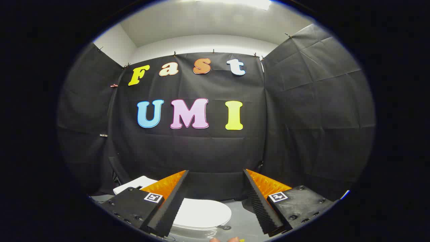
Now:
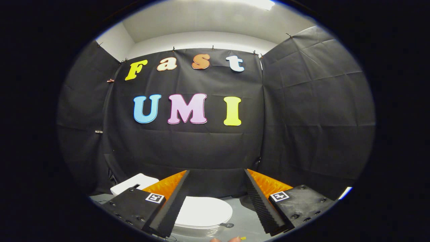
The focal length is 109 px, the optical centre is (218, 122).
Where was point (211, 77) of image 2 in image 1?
[212, 81]
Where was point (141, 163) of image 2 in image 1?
[145, 166]
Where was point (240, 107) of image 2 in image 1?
[241, 111]
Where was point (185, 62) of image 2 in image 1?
[186, 67]
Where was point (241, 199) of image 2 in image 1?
[243, 202]
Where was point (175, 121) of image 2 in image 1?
[177, 126]
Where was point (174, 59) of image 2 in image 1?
[175, 64]
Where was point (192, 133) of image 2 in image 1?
[195, 138]
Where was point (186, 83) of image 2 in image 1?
[188, 88]
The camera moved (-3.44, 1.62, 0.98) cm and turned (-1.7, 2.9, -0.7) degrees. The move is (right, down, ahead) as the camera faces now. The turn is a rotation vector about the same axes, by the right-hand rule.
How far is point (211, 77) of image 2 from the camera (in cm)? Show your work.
Match in image 1: (212, 81)
Lens distortion: too large to triangulate
Depth by eye ≈ 102.2 cm
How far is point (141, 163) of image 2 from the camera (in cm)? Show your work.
Match in image 1: (145, 166)
Lens distortion: too large to triangulate
Depth by eye ≈ 86.9 cm
